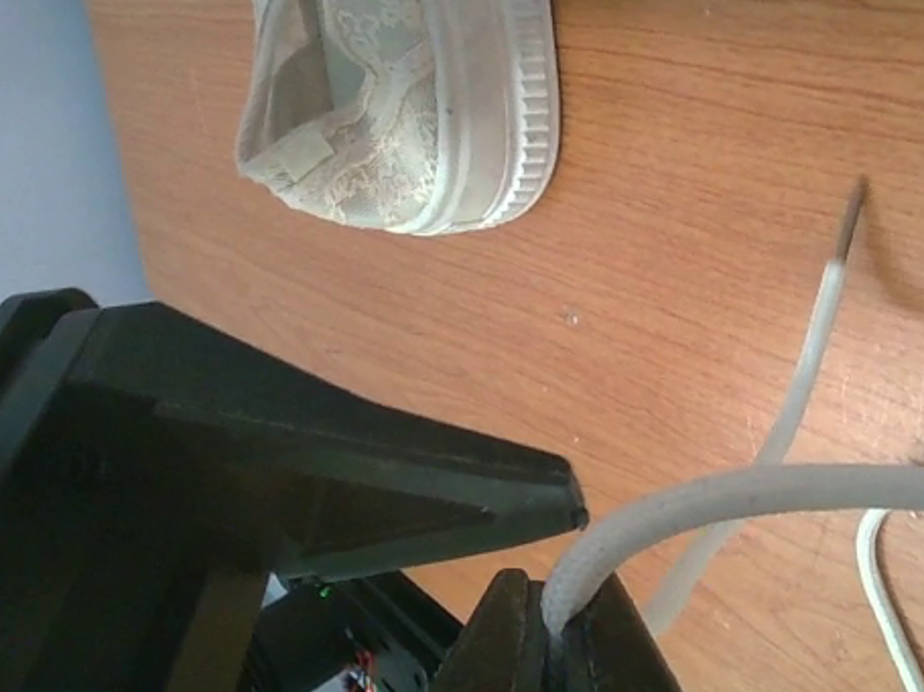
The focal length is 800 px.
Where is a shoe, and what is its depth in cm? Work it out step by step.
Position in the image: (403, 112)
Edges: (257, 42), (548, 16)
Size in pixels = sqrt((548 - 257)**2 + (42 - 16)**2) = 292 px
Actual size ~ 8.7 cm
Distance from the camera = focal length * actual size / size in pixels = 800 * 8.7 / 292 = 23.8 cm
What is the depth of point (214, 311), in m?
0.541
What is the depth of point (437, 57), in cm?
21.9
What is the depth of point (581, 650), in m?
0.073
